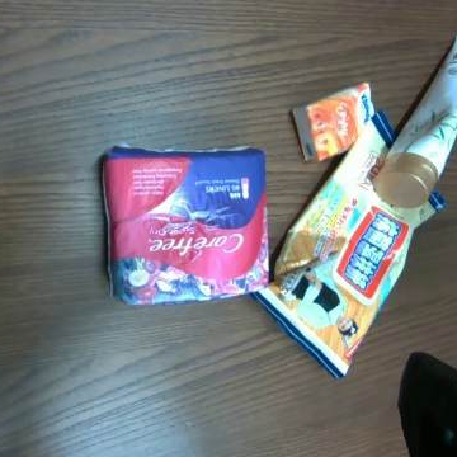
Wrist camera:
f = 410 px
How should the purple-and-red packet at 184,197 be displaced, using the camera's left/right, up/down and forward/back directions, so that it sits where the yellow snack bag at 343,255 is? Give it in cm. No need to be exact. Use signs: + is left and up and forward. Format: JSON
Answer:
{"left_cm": -15, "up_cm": -5, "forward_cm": 7}
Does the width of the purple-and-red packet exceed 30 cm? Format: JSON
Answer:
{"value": false}
